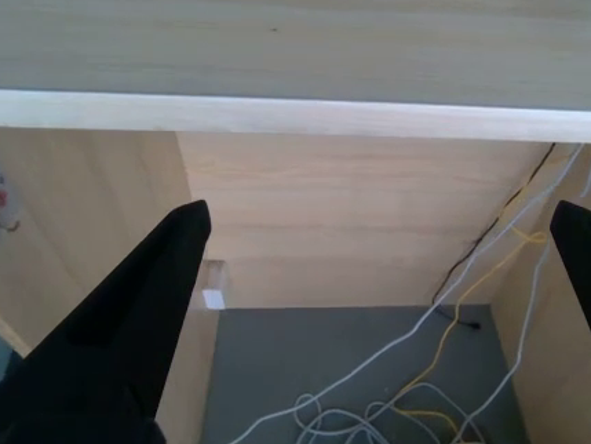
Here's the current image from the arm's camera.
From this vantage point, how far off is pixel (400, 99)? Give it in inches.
7.8

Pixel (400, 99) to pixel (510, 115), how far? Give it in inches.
2.0

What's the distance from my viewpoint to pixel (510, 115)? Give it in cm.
19.7

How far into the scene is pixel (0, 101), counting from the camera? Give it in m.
0.201

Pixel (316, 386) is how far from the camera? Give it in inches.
41.4

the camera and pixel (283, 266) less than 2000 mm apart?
Yes.

